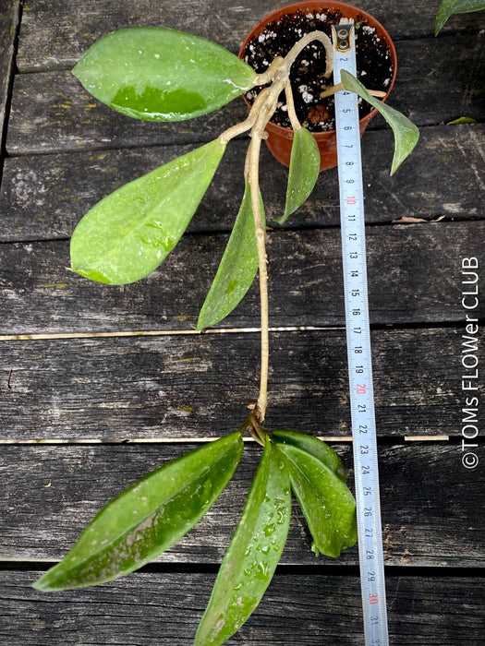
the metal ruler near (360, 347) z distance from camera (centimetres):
47.7
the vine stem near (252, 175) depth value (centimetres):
40.7
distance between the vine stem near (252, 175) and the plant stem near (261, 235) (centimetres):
3.2
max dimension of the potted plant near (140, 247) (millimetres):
303
